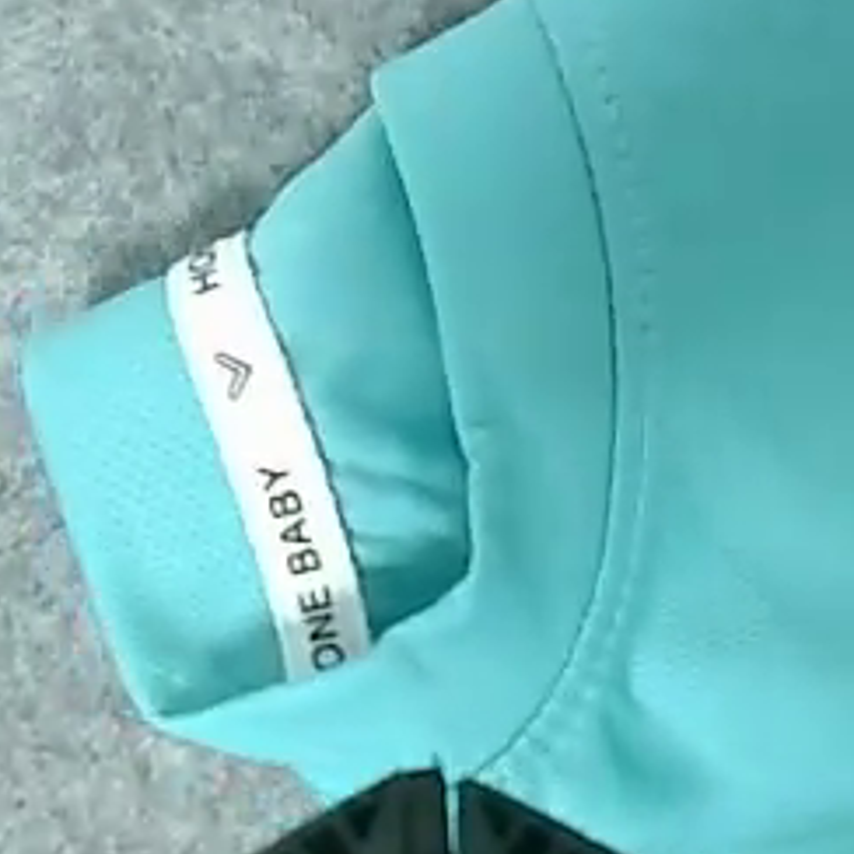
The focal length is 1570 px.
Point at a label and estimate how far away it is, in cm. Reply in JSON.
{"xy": [243, 376], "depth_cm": 17.5}
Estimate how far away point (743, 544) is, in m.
0.183
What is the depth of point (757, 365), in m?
0.182
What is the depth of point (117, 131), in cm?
19.6
